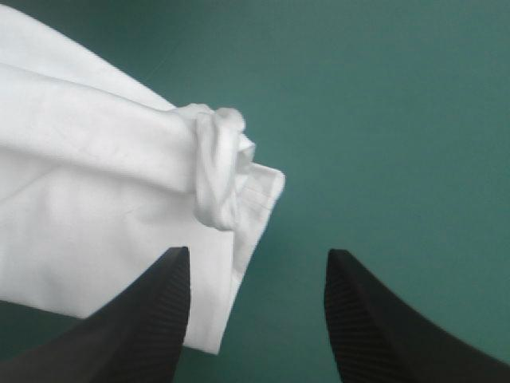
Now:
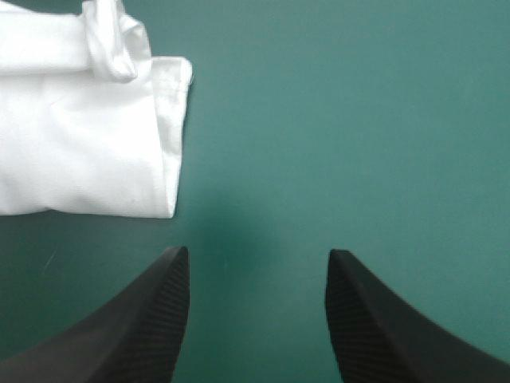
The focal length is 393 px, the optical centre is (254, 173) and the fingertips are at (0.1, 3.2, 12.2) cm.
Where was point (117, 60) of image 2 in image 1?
[225, 207]
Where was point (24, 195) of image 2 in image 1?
[69, 302]
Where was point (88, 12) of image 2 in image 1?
[205, 140]
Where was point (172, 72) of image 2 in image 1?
[262, 182]
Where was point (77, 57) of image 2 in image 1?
[177, 177]
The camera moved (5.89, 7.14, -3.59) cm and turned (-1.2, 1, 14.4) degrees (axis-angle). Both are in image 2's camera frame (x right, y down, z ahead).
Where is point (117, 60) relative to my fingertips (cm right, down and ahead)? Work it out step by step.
Same point in image 1: (225, 207)
Lens distortion: small
Without the rotation = (225, 207) rotated by (1.2, -1, -14.4) degrees = (227, 206)
Shift in y = 206 − 60 = 146 px
Pixels from centre = 206 − 173 = 33 px
Depth = (focal length × move down − pixels from centre × move ahead) / shift = (393 × 7.14 − 33 × (-3.59)) / 146 = (2806.02 − (-118.47)) / 146 = 2924.49 / 146 = 20.0 cm
Right of the camera = (x − centre x) × depth / focal length = (117 − 254) × 20.0 / 393 = -7.0 cm
Down from the camera = (y − centre y) × depth / focal length = (60 − 173) × 20.0 / 393 = -5.8 cm
From the fingertips = (right, down, depth) − fingertips = (-7.0, -5.8, 20.0) − (0.1, 3.2, 12.2) = (-7.1, -9.0, 7.8) cm
If I closed now, would that point be between the fingertips? no
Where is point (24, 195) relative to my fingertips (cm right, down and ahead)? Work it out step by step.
Same point in image 1: (69, 302)
Lens distortion: small
Without the rotation = (69, 302) rotated by (1.2, -1, -14.4) degrees = (99, 337)
Shift in y = 337 − 195 = 142 px
Pixels from centre = 337 − 173 = 164 px
Depth = (focal length × move down − pixels from centre × move ahead) / shift = (393 × 7.14 − 164 × (-3.59)) / 142 = (2806.02 − (-588.76)) / 142 = 3394.78 / 142 = 23.9 cm
Right of the camera ≈ -13.8 cm
Down from the camera ≈ 1.3 cm
From the fingertips = (right, down, depth) − fingertips = (-13.8, 1.3, 23.9) − (0.1, 3.2, 12.2) = (-13.9, -1.9, 11.7) cm
If I closed now, would that point be between the fingertips? no
